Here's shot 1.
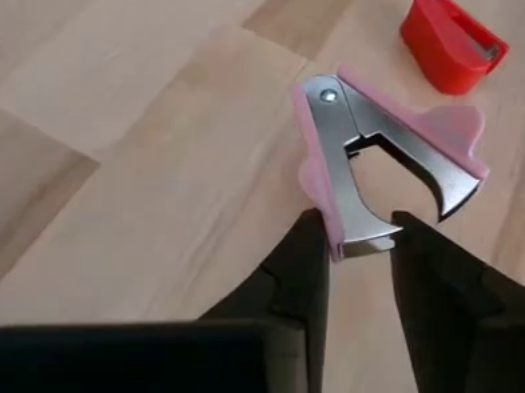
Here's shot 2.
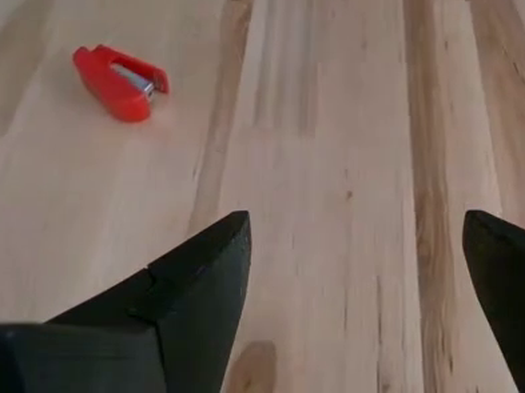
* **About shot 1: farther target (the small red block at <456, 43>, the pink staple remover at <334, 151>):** the small red block
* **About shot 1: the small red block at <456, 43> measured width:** 1.5 inches
